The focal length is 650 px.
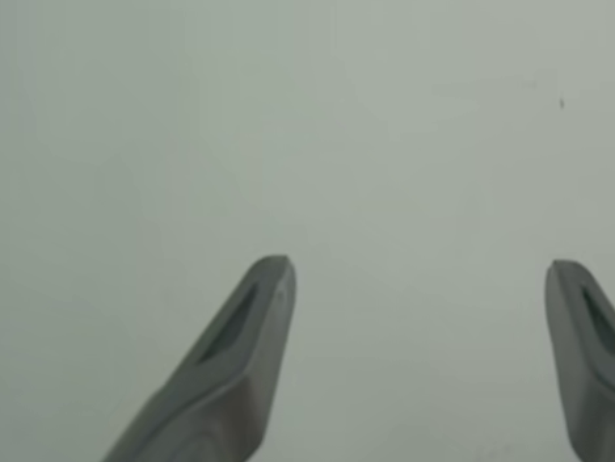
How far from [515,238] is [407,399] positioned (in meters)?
0.220

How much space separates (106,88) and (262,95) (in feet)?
0.532

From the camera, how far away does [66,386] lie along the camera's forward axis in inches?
31.74

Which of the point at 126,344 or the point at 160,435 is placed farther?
the point at 126,344

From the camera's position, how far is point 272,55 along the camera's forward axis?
25.17 inches

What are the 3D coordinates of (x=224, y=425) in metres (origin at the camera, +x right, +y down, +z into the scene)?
(-0.011, 0.025, 0.085)

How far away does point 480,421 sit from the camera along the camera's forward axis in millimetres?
685

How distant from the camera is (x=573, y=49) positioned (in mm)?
561

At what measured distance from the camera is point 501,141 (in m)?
0.601

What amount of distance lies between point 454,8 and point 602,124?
17.7cm

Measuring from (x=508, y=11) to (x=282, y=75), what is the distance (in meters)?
0.224

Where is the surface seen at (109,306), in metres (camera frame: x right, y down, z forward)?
(-0.217, 0.084, 0.762)

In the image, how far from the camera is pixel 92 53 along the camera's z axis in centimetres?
68.7

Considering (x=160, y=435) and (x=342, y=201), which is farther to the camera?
(x=342, y=201)

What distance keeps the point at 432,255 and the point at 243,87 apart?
0.826ft

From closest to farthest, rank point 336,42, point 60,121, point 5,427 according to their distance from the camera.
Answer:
point 336,42 < point 60,121 < point 5,427

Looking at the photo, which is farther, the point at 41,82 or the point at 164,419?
the point at 41,82

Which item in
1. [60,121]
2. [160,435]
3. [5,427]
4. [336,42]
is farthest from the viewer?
[5,427]

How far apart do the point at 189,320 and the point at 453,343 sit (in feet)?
0.955

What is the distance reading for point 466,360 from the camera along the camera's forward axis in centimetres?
67.1

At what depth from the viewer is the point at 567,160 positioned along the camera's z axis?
588mm

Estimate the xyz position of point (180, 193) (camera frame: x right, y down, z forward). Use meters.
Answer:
(-0.131, -0.039, 0.704)

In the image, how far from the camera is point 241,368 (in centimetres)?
8.7
